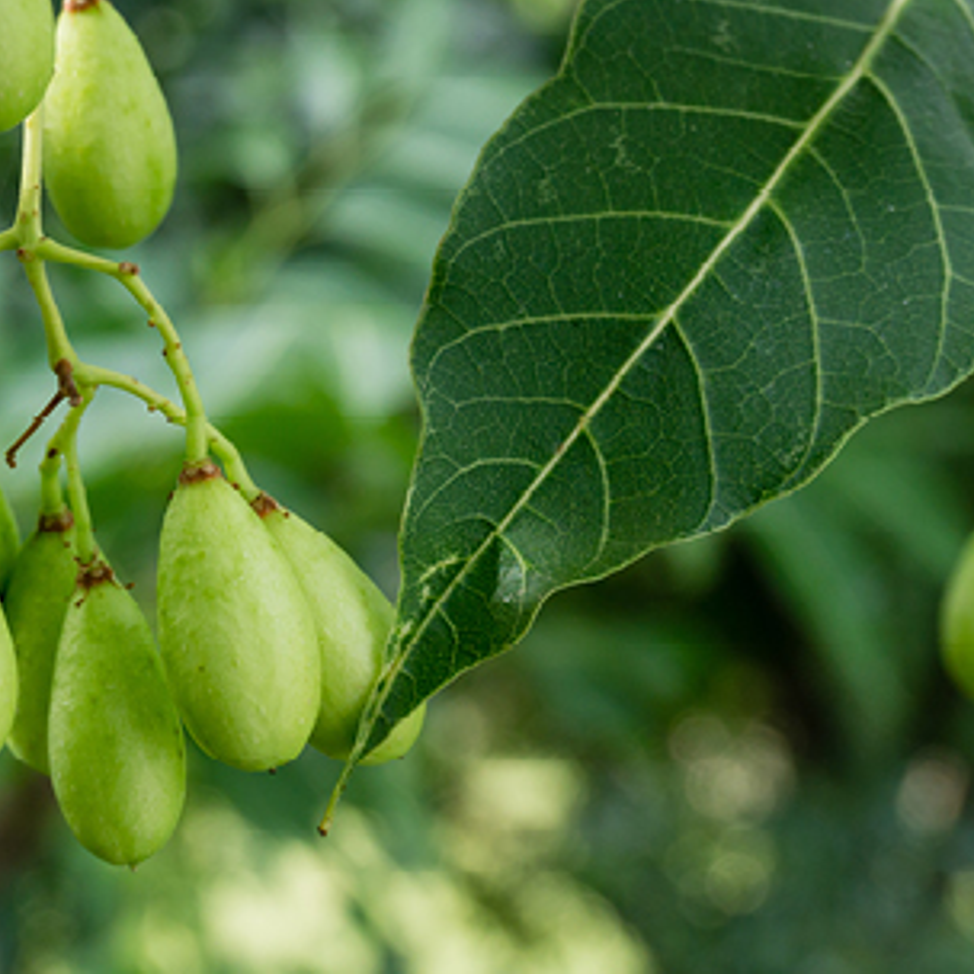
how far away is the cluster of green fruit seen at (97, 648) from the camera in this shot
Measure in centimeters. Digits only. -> 15.7
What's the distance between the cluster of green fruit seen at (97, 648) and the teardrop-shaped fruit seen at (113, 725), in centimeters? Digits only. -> 0.6
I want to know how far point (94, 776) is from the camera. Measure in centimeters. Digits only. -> 15.5
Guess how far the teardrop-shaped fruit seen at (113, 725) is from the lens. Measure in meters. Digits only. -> 0.156
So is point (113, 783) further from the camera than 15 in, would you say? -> No.
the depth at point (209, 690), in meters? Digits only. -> 0.153
